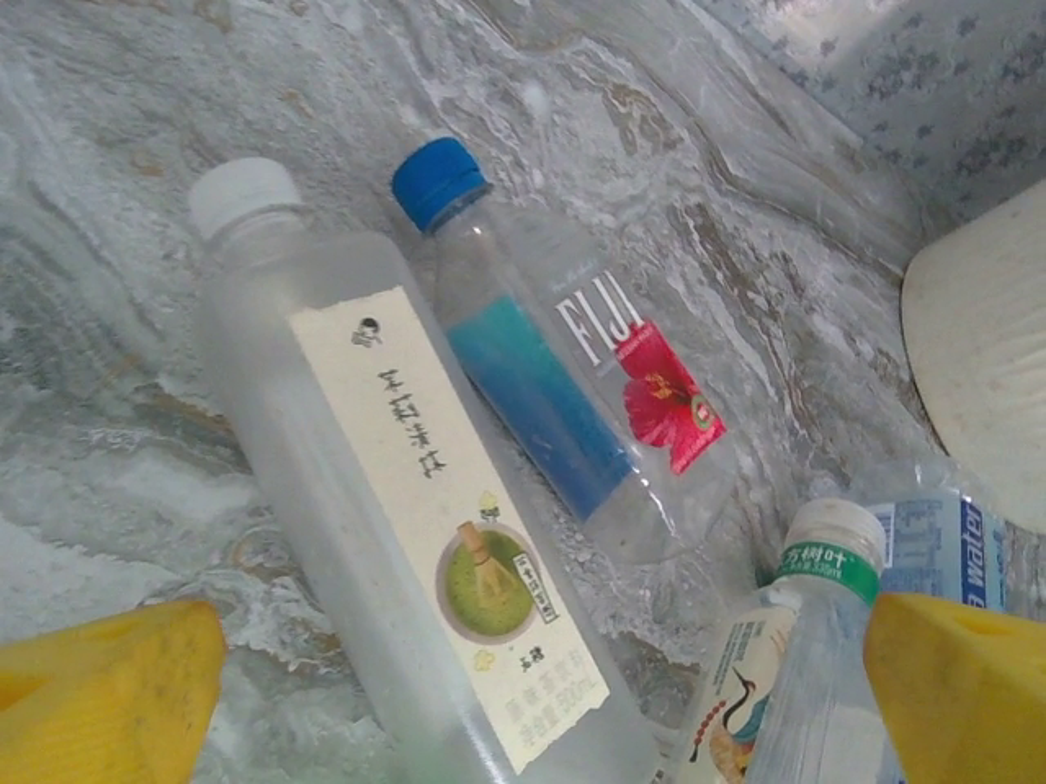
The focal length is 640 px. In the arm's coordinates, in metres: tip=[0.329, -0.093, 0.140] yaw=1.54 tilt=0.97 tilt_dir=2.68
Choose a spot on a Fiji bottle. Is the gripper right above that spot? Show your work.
Fiji bottle: pixel (556, 392)
Where the gripper would land: (359, 645)
Error right in the picture ≈ 0.054 m
Error up in the picture ≈ 0.078 m
Picture right, in the arm's axes = (cos(yaw), sin(yaw)) = (cos(1.54), sin(1.54)) = (0.031, 1.000)
Picture up, in the arm's axes = (-sin(yaw), cos(yaw)) = (-1.000, 0.031)
Move = error right * picture right + error up * picture up = 0.054 * (0.031, 1.000) + 0.078 * (-1.000, 0.031) = (-0.076, 0.056) m
Target = tip + move = (0.329, -0.093) + (-0.076, 0.056) = (0.253, -0.037) m
Distance to move = sqrt((-0.076)^2 + 0.056^2) = 0.094 m
Lined up (within 0.02 m)? 0.094 >= 0.02, so no
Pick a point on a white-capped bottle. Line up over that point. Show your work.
White-capped bottle: pixel (393, 523)
Where the gripper would land: (359, 645)
Error right in the picture ≈ -0.002 m
Error up in the picture ≈ 0.027 m
Picture right, in the arm's axes = (cos(yaw), sin(yaw)) = (cos(1.54), sin(1.54)) = (0.031, 1.000)
Picture up, in the arm's axes = (-sin(yaw), cos(yaw)) = (-1.000, 0.031)
Move = error right * picture right + error up * picture up = -0.002 * (0.031, 1.000) + 0.027 * (-1.000, 0.031) = (-0.027, -0.001) m
Target = tip + move = (0.329, -0.093) + (-0.027, -0.001) = (0.302, -0.094) m
Distance to move = sqrt((-0.027)^2 + (-0.001)^2) = 0.027 m
Lined up to begin with (within 0.02 m)? 0.027 >= 0.02, so no
